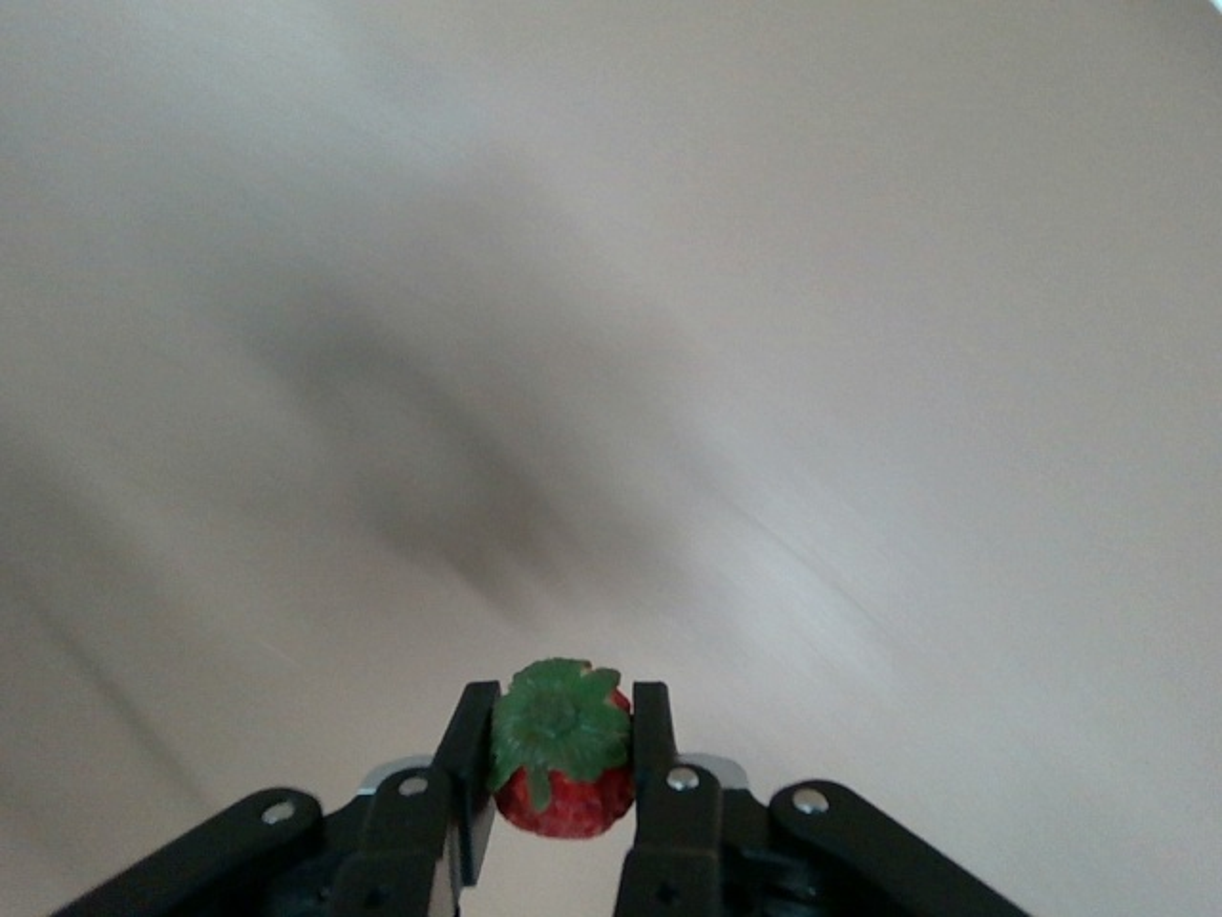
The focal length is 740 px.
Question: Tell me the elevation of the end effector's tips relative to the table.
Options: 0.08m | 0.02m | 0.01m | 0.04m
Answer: 0.08m

